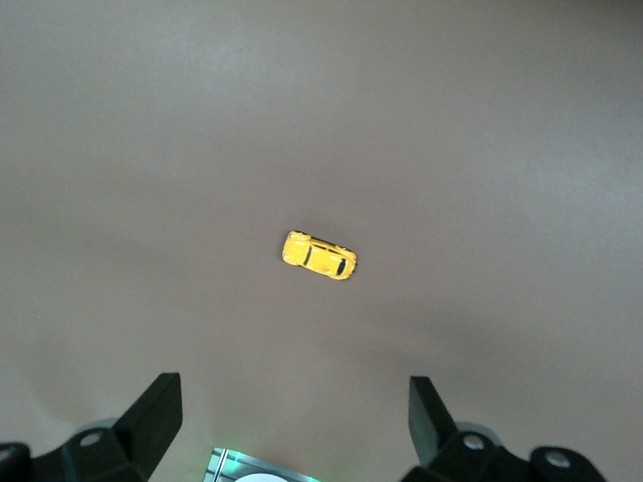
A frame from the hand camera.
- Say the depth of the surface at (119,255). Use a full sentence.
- The camera sees the surface at (119,255) at a depth of 59.3 cm.
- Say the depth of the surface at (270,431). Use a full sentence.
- The camera sees the surface at (270,431) at a depth of 63.9 cm.
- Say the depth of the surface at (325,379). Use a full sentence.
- The camera sees the surface at (325,379) at a depth of 61.6 cm.
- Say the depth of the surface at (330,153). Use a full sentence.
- The camera sees the surface at (330,153) at a depth of 54.8 cm.
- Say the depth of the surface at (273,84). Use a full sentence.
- The camera sees the surface at (273,84) at a depth of 53.4 cm.
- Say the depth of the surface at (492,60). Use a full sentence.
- The camera sees the surface at (492,60) at a depth of 51.3 cm.
